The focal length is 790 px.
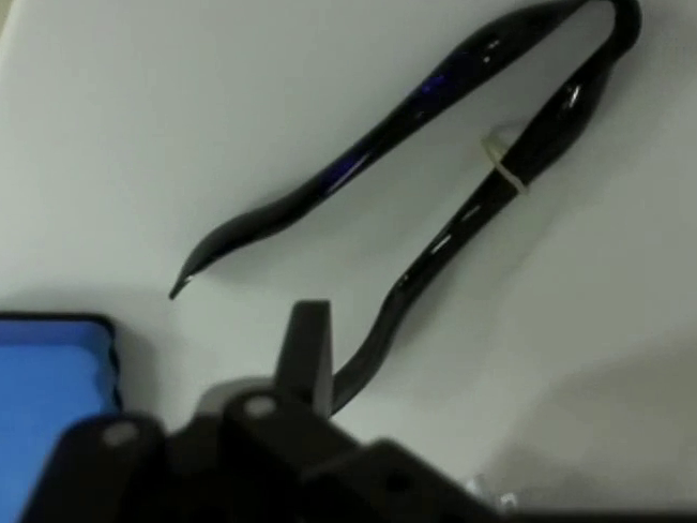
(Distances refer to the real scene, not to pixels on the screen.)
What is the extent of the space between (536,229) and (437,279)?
0.122 feet

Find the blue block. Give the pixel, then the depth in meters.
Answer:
(18, 423), 0.256 meters

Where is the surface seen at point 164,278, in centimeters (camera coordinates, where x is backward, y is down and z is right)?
(-26.0, 0.5, -6.0)

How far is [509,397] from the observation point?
28.6 cm

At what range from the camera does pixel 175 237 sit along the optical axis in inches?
9.99

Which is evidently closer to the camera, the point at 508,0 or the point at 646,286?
the point at 508,0

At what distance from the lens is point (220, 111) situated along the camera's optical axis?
23.8 centimetres

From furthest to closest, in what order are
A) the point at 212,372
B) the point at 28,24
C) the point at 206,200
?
the point at 212,372 > the point at 206,200 > the point at 28,24

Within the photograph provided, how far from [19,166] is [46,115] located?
19 mm

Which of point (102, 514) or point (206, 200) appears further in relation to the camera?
point (206, 200)

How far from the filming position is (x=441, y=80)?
0.737ft

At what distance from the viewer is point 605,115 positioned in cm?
24.3

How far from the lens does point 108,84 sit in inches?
9.18

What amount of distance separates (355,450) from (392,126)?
146 mm

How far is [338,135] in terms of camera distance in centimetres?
24.2

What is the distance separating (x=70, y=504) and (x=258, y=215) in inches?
6.18

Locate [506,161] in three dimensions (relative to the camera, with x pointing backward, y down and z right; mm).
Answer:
(-242, -31, 50)

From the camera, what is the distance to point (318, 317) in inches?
5.81
